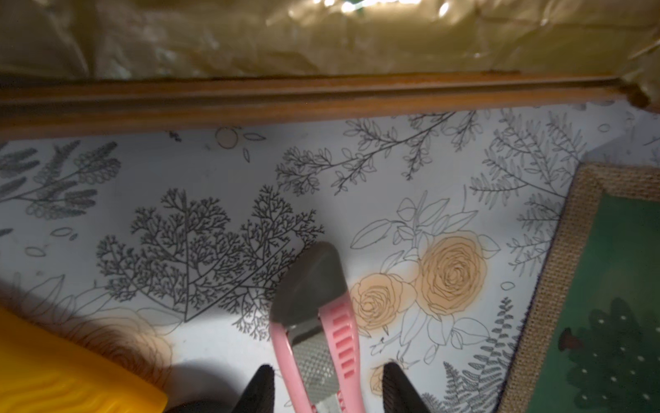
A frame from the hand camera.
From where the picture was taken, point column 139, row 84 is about 2.6 inches away.
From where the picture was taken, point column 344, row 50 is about 2.7 inches away.
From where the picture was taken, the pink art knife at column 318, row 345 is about 4.2 inches away.
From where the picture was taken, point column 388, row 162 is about 4.7 inches away.
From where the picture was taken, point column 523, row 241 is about 5.8 inches away.
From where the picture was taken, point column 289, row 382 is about 4.2 inches away.
